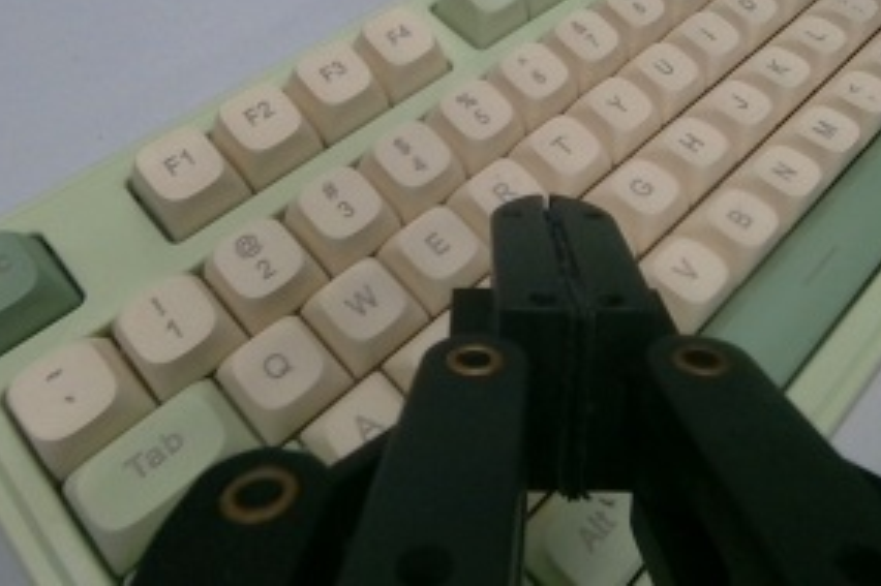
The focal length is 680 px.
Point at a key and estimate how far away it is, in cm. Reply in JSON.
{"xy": [76, 398], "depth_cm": 11.0}
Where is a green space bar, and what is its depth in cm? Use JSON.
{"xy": [783, 311], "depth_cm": 13.3}
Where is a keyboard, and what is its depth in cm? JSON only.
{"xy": [733, 57], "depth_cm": 17.5}
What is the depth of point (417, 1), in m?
0.177
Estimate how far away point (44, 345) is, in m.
0.121
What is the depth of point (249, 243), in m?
0.128
